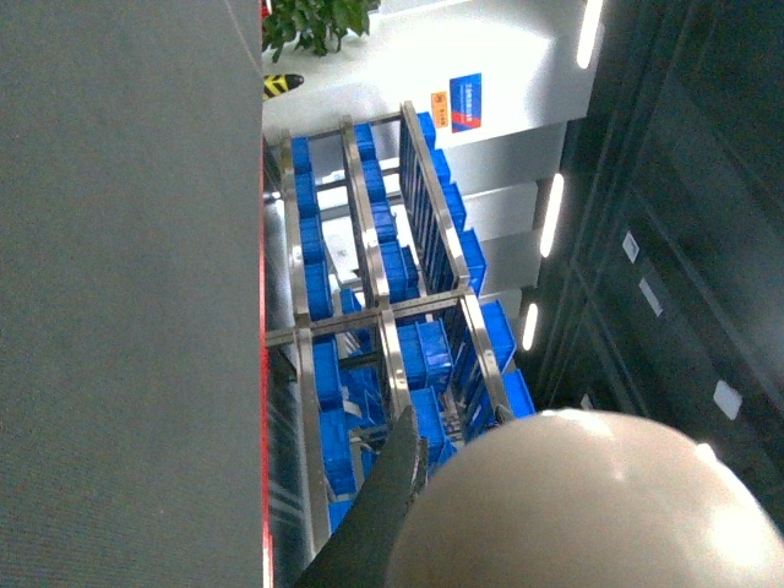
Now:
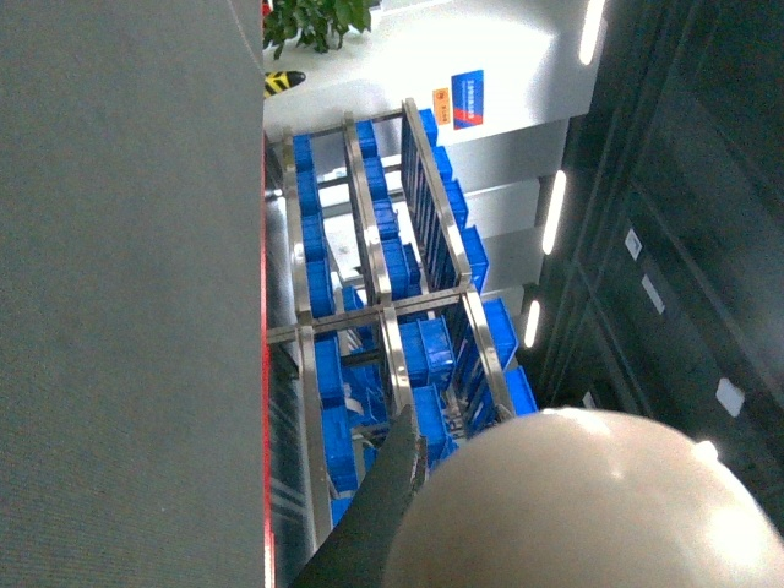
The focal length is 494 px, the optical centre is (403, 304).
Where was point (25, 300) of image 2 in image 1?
[25, 302]
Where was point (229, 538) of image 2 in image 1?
[228, 541]
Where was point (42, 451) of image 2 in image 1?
[41, 453]
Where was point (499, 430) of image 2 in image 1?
[499, 432]
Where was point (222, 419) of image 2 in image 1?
[221, 421]
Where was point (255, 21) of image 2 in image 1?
[254, 24]
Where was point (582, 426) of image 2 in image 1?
[583, 428]
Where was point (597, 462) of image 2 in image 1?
[598, 460]
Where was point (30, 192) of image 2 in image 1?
[30, 195]
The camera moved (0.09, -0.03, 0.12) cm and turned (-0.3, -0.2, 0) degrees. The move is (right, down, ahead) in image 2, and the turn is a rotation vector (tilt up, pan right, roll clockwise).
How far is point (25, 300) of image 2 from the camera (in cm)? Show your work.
In image 1: (25, 302)
Lens distortion: small
Without the rotation = (25, 302) rotated by (0.3, 0.2, 0) degrees = (28, 299)
Shift in x = 28 - 25 = 3 px, too small to triangulate
Depth by eye ≈ 28.4 cm
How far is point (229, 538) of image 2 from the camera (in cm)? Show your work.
In image 1: (228, 541)
Lens distortion: small
Without the rotation = (228, 541) rotated by (0.3, 0.2, 0) degrees = (230, 538)
Shift in x = 230 - 229 = 1 px, too small to triangulate
Depth by eye ≈ 48.4 cm
